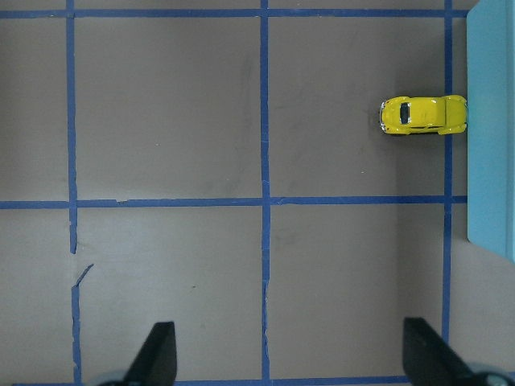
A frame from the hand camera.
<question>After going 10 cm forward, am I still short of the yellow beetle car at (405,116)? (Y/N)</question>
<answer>Y</answer>
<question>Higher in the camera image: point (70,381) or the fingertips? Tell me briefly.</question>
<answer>The fingertips are higher in the camera image.</answer>
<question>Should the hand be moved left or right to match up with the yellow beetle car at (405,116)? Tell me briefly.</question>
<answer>Relative to the end effector, the yellow beetle car at (405,116) falls on the right.</answer>
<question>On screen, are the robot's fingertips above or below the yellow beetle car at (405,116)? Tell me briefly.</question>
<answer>The robot's fingertips appear below the yellow beetle car at (405,116) in the image.</answer>
